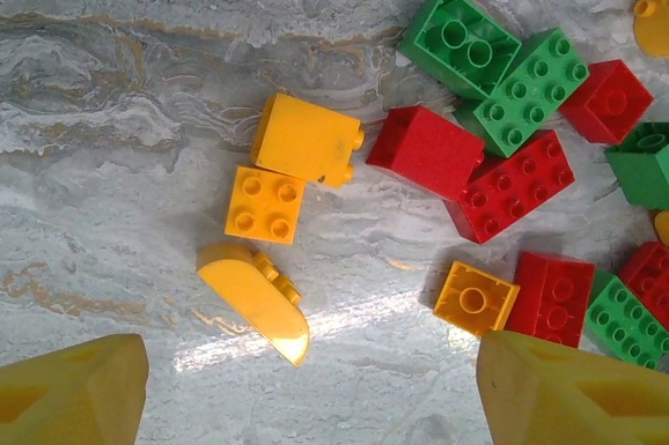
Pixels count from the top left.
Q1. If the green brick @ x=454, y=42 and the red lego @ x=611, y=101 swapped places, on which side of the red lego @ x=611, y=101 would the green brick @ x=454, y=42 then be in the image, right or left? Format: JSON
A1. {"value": "right"}

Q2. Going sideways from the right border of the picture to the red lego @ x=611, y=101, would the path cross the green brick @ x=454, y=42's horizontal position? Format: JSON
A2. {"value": "no"}

